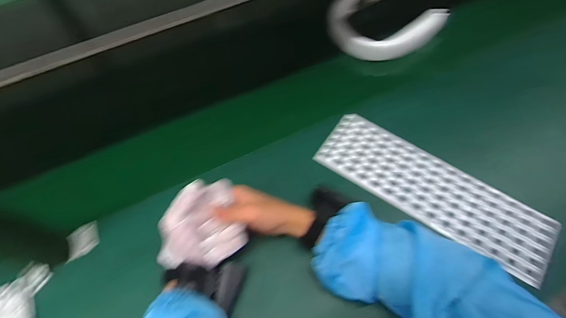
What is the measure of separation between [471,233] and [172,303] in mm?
415

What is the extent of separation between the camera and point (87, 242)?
46.4cm

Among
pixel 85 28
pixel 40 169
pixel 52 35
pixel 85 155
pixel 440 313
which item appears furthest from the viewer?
pixel 52 35

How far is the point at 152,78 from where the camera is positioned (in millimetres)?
902

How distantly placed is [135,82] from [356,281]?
0.823m

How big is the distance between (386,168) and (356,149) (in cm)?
5.8

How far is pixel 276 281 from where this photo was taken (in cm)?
43.6

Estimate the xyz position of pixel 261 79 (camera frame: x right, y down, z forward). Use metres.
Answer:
(-0.063, -0.240, 0.907)

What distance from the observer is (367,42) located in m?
0.611

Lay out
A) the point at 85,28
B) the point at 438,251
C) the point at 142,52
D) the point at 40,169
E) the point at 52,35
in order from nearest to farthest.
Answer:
the point at 438,251 < the point at 40,169 < the point at 142,52 < the point at 85,28 < the point at 52,35

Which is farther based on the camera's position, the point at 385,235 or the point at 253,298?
the point at 253,298

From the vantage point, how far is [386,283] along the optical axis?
14.34 inches

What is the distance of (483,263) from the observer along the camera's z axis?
14.32 inches

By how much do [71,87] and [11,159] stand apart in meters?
0.151

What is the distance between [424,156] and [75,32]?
3.979 feet

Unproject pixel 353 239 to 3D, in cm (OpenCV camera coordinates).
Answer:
(8.6, 9.8, 37.3)

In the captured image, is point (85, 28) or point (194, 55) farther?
point (85, 28)

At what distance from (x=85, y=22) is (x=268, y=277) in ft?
3.688

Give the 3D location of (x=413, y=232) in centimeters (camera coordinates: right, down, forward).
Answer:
(17.1, 9.6, 39.7)

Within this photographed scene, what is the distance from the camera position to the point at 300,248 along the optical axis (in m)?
0.442

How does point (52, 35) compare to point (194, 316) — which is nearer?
point (194, 316)

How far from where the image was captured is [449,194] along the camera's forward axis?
0.470 meters

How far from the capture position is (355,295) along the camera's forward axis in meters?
0.385
